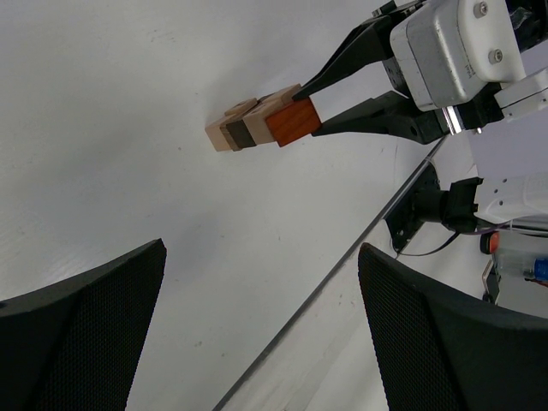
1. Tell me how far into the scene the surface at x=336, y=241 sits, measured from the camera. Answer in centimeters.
53.2 centimeters
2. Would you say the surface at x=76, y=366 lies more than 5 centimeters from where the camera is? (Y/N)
Y
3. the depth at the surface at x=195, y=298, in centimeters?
38.1 centimeters
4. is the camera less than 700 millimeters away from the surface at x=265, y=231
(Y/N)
Y
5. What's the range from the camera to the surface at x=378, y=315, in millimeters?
119 millimeters
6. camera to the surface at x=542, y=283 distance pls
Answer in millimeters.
1001 millimeters
